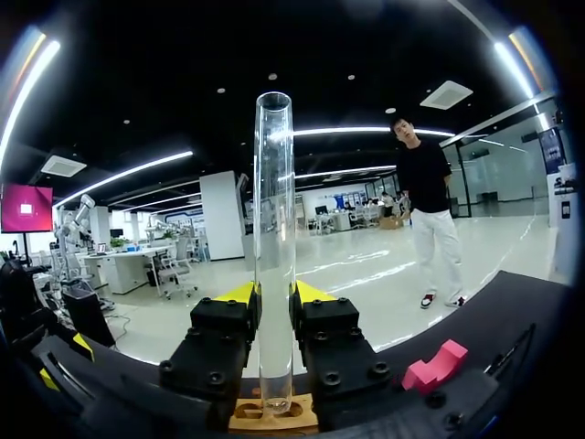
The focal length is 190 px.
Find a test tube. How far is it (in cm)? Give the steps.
Location: (275, 251)
Endpoints: (254, 252), (294, 252)
Size in pixels = 294 - 254 = 40 px
Actual size ≈ 2.2 cm
Depth = focal length · actual size / size in pixels = 190 · 2.2 / 40 = 10.5 cm
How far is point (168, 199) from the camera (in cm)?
548.5
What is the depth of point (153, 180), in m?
4.68
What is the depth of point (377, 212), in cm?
559.4
